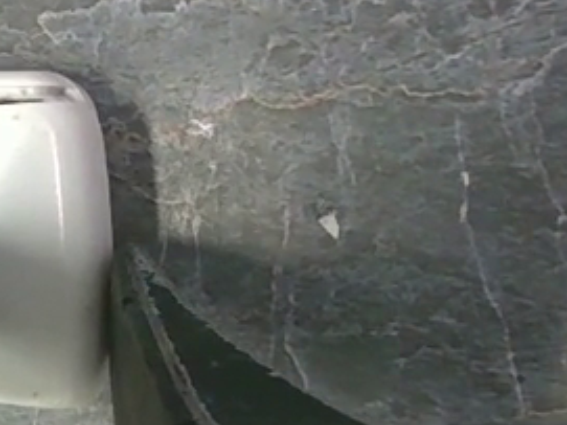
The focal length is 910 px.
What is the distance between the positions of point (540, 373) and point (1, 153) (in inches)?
3.36

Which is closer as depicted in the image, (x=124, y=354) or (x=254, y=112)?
(x=124, y=354)

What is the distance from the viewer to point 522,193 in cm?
14.0

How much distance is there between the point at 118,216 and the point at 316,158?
3.5 centimetres

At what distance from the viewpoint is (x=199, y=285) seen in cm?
15.2

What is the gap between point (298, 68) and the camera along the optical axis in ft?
0.48

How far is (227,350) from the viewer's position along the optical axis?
0.332 feet

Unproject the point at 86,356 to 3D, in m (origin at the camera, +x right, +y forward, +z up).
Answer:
(-0.032, 0.145, -0.024)

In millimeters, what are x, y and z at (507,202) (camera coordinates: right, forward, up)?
(30, 141, 2)

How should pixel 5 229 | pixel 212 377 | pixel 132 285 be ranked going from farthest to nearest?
1. pixel 5 229
2. pixel 132 285
3. pixel 212 377

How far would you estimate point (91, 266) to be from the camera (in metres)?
0.14

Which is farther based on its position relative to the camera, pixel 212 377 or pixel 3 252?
pixel 3 252

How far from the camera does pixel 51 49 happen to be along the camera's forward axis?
15.5 centimetres

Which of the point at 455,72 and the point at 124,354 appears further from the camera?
the point at 455,72

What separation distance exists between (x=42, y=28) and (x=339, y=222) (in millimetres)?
61

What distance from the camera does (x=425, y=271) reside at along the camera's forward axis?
0.14m

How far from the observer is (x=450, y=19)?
0.14m

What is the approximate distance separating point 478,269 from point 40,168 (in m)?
0.07

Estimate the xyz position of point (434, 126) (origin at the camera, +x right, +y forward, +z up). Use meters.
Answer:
(0.021, 0.142, 0.013)

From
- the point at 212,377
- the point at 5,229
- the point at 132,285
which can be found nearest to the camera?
the point at 212,377

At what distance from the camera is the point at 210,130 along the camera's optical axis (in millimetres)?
150

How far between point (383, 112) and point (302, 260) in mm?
26

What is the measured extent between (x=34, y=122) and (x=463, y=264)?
0.07 meters
